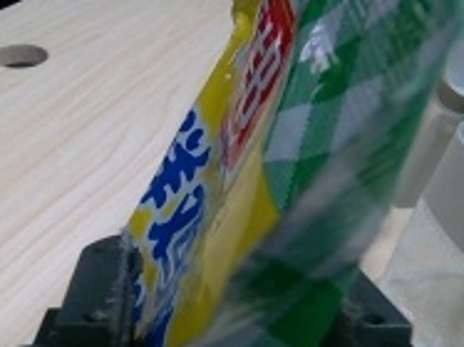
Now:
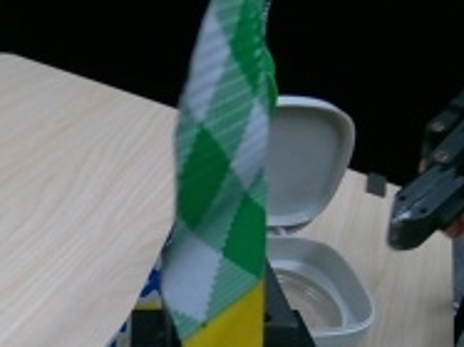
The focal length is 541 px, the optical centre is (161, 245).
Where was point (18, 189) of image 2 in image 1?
[140, 103]
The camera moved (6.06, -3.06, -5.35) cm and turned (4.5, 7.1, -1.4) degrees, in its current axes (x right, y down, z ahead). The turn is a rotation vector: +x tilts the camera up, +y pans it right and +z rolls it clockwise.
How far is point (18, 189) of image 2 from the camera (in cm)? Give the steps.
Same point in image 1: (140, 103)
Lens distortion: small
Without the rotation = (140, 103) rotated by (-4.5, -7.1, 1.4) degrees = (76, 145)
Disparity in x = 76 - 18 = 58 px
Pixels from centre = 76 - 161 = -85 px
Depth = (focal length × move right - pixels from centre × move ahead) / disparity = (541 × 6.06 - (-85) × (-5.35)) / 58 = (3278.46 - 454.75) / 58 = 2823.71 / 58 = 48.7 cm
